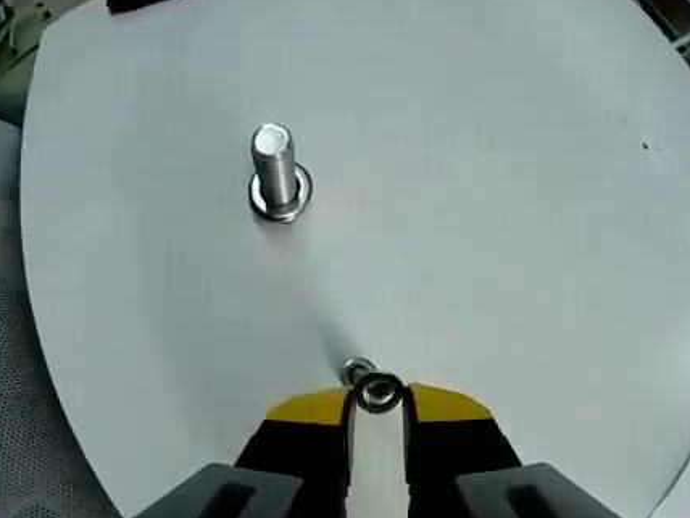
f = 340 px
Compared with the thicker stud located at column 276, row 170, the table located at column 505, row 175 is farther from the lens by 7.1 cm.
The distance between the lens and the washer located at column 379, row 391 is 11.7 cm.
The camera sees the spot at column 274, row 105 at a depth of 21.1 cm.
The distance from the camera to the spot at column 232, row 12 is 23.2 cm.
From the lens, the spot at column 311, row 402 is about 9.8 cm away.
